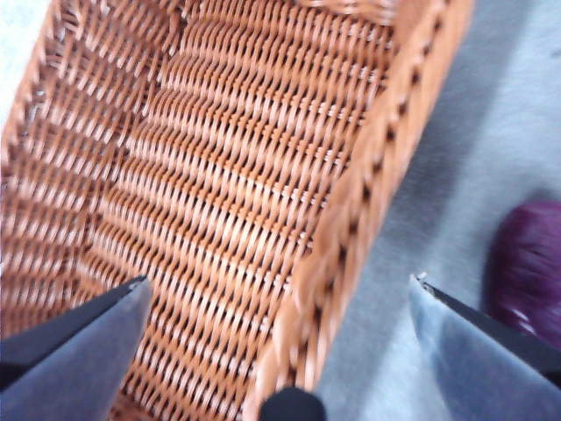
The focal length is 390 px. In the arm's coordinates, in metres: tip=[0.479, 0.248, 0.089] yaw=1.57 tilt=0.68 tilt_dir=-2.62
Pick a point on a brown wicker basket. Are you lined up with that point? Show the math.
Brown wicker basket: pixel (216, 148)
Where the gripper would land if it went straight down: (333, 287)
Gap right in the picture ≈ -0.062 m
Gap up in the picture ≈ 0.075 m
Picture right, in the arm's axes = (cos(yaw), sin(yaw)) = (cos(1.57), sin(1.57)) = (0.001, 1.000)
Picture up, in the arm's axes = (-sin(yaw), cos(yaw)) = (-1.000, 0.001)
Move = gap right × picture right + gap up × picture up = -0.062 × (0.001, 1.000) + 0.075 × (-1.000, 0.001) = (-0.075, -0.062) m
Target = tip + move = (0.479, 0.248) + (-0.075, -0.062) = (0.404, 0.186) m
Length of the move = √((-0.075)² + (-0.062)²) = 0.097 m
Lined up (within 0.02 m)? 0.097 ≥ 0.02, so no
